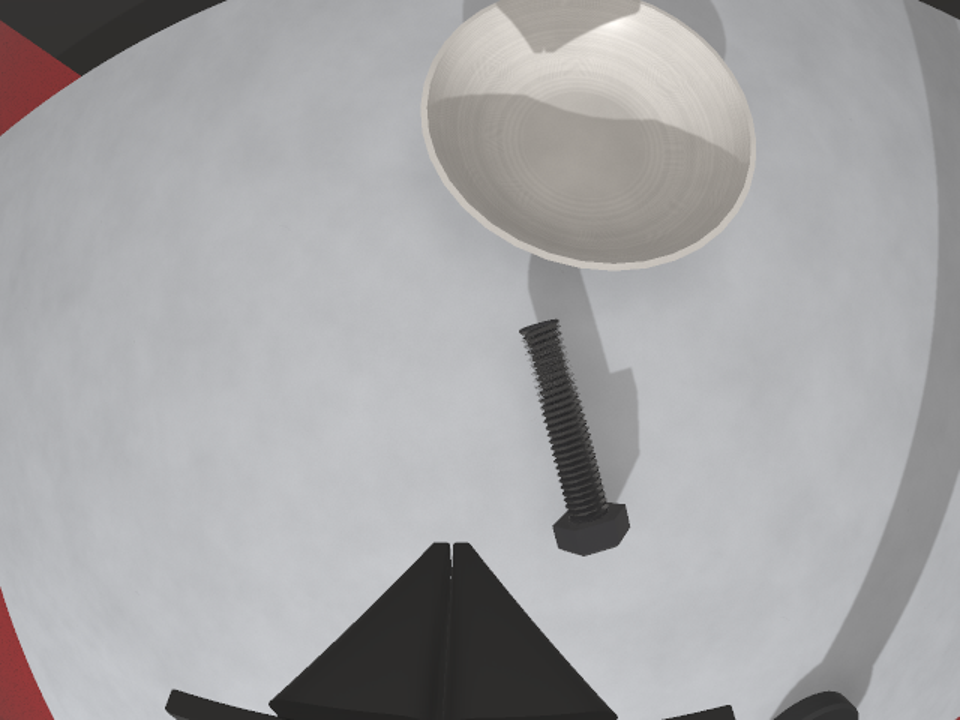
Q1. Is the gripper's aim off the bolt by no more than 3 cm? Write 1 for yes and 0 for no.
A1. 0

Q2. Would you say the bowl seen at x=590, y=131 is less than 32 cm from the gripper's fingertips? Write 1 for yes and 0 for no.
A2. 1

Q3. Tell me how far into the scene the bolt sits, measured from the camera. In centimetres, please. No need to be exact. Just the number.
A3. 20

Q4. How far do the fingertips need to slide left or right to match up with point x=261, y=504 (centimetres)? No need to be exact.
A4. 11 to the left

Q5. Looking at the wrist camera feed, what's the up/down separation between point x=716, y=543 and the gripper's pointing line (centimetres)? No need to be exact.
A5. 9 down

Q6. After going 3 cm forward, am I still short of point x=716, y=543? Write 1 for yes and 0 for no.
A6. 1

